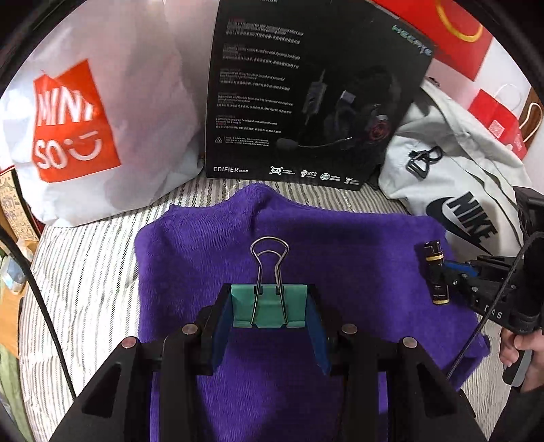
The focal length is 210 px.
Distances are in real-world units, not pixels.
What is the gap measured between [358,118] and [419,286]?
0.664 feet

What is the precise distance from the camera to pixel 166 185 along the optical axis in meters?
0.19

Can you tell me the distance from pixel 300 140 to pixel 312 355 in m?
0.20

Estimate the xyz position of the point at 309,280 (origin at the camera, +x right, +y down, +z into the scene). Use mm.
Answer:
(36, 39, 179)

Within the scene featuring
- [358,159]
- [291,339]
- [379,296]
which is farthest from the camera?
[358,159]

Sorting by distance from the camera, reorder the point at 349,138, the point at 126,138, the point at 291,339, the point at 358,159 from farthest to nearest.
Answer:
the point at 358,159, the point at 349,138, the point at 291,339, the point at 126,138

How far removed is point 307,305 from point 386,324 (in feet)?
0.40

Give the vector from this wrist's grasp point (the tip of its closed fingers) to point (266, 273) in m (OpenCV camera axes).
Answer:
(-0.002, -0.004, 0.042)

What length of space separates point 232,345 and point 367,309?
4.91 inches

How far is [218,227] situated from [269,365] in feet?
0.36

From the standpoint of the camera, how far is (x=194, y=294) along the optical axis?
14.9cm

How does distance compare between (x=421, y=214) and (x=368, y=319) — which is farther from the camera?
(x=421, y=214)

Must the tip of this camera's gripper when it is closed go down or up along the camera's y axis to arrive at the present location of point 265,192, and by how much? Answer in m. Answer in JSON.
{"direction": "up", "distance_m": 0.071}

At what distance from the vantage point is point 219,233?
156mm

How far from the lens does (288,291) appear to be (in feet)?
0.36

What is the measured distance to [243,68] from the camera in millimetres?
132

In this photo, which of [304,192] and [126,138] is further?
[304,192]

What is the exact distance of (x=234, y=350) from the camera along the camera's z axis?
0.14m

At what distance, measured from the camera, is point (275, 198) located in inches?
7.14

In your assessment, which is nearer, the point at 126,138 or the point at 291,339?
the point at 126,138

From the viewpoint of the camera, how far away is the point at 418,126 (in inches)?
7.09

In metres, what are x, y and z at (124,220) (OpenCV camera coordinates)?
(-0.154, -0.017, 0.183)

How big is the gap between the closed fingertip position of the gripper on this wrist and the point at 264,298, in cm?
2.1

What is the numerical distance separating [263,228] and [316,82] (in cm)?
14.2

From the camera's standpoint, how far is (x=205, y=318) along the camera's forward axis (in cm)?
8.3

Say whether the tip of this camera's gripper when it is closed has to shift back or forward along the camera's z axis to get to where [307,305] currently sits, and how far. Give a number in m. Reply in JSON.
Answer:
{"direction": "back", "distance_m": 0.026}

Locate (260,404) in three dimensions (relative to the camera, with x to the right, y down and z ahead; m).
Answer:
(-0.006, 0.122, 0.115)
